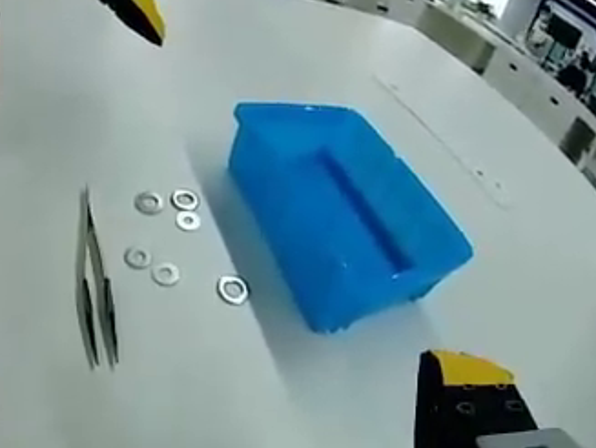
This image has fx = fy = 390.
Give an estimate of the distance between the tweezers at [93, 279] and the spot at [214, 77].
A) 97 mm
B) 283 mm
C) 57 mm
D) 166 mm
B
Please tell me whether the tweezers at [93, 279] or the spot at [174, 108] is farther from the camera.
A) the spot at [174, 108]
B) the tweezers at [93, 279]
A
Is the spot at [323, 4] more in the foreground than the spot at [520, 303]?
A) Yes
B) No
B
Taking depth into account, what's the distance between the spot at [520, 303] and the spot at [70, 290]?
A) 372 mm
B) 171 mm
A
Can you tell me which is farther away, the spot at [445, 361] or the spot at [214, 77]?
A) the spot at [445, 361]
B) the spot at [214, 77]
B
